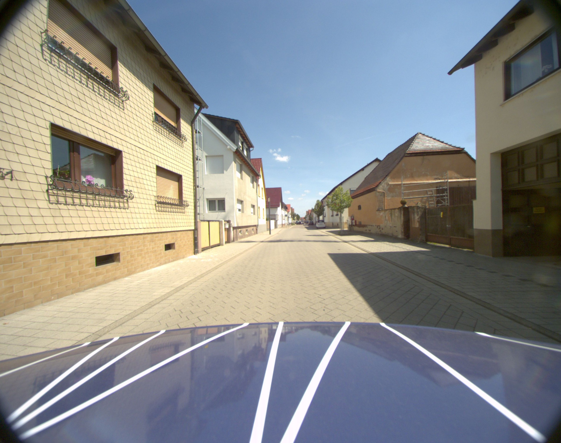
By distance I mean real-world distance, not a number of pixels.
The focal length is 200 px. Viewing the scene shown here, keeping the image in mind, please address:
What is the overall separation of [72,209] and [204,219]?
10.4 meters

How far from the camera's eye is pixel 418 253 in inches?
337

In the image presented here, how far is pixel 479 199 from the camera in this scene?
7.25 m

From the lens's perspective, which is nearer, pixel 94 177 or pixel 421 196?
pixel 94 177

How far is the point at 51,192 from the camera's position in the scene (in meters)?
4.03

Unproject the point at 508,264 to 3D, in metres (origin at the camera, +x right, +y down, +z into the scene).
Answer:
(7.17, 1.27, 6.22)

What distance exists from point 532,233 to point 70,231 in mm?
13284

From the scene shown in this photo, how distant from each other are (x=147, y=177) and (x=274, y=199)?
41.2 m

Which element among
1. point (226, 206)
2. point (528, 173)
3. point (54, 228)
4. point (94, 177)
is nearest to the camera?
point (54, 228)

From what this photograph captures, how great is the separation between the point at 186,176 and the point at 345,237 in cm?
1311

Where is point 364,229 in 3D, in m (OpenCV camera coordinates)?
(8.73, 0.60, 20.87)

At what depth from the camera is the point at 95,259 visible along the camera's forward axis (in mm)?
4752

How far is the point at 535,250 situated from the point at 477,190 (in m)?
2.60

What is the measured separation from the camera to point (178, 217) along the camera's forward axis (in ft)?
26.4

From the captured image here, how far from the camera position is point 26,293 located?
3529mm

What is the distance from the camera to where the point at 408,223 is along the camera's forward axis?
13.0 metres

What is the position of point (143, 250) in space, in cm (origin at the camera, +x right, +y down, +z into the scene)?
(-438, 85, 626)

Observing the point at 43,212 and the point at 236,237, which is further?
the point at 236,237

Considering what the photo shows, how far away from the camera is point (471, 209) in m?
8.11

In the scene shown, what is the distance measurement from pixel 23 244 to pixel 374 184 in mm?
20205

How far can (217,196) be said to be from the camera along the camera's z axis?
14.8m

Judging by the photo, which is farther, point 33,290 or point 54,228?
point 54,228

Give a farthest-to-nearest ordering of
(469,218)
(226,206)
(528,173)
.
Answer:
(226,206)
(469,218)
(528,173)
